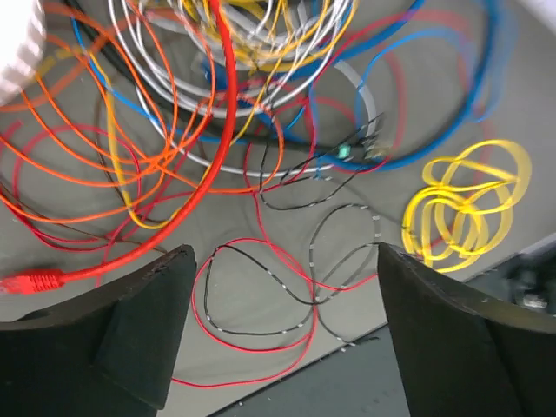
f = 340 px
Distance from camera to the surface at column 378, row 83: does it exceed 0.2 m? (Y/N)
Y.

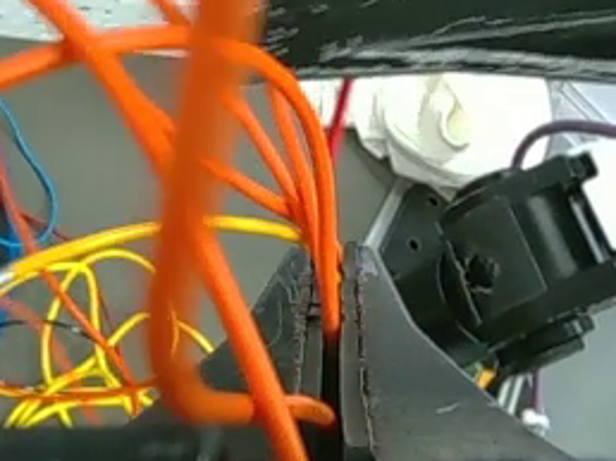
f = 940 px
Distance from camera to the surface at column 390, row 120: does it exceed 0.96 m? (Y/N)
N.

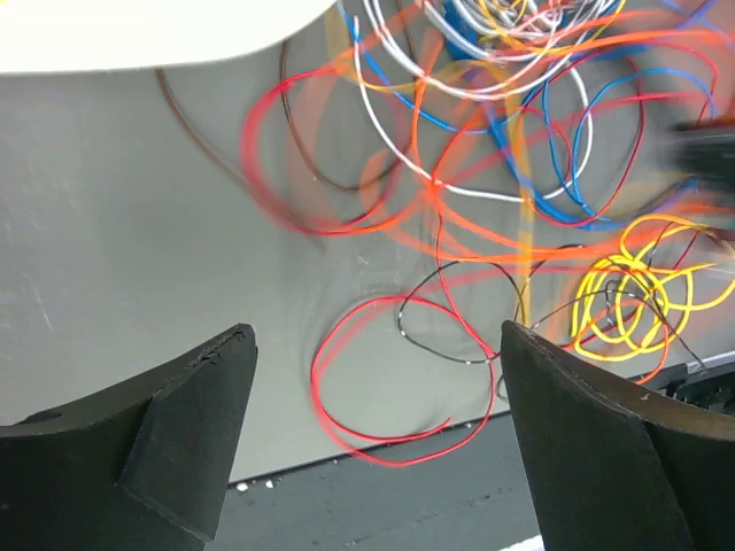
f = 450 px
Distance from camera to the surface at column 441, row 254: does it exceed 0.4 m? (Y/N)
N.

